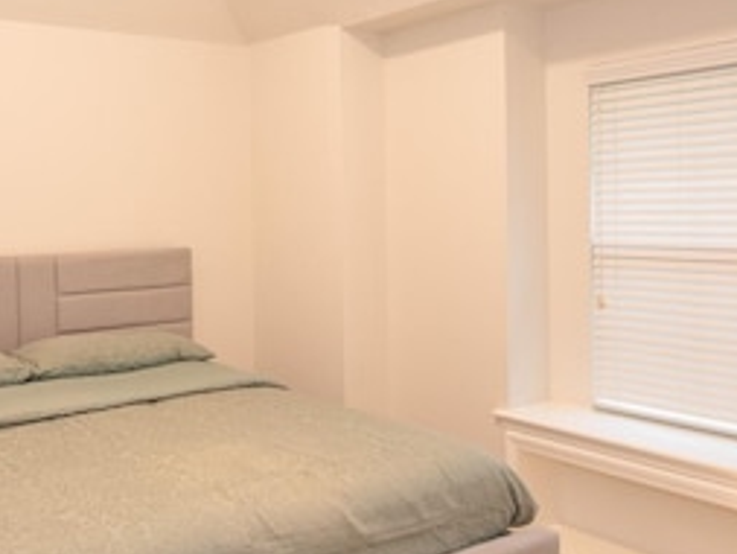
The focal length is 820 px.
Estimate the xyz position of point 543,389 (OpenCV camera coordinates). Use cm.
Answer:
(69, 46, 372)

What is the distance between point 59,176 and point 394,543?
2310mm

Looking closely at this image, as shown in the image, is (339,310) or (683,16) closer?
(683,16)

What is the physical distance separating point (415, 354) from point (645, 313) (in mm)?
996

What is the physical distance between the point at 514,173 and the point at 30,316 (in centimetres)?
212

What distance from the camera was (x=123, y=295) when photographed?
366 centimetres

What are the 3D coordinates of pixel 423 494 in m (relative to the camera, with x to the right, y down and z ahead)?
(0.12, 0.56, 2.25)

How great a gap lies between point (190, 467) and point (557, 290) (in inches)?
79.1

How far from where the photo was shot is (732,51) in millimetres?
3078

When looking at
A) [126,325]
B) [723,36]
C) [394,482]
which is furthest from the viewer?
[126,325]

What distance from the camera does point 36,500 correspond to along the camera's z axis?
189 centimetres

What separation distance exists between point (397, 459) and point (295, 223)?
75.5 inches

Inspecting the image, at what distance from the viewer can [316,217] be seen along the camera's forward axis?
393 centimetres

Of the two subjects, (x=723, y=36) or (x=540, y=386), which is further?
(x=540, y=386)

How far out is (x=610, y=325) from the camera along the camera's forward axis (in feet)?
11.7

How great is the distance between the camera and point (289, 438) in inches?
97.3

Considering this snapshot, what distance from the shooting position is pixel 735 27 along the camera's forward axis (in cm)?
307

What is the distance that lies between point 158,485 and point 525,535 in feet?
3.43

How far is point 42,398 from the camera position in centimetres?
274

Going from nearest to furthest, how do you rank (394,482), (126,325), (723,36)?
(394,482) → (723,36) → (126,325)

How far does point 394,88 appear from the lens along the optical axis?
392cm

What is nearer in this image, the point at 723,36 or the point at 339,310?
the point at 723,36

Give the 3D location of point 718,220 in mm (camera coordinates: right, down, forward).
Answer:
(1209, -220, 3246)
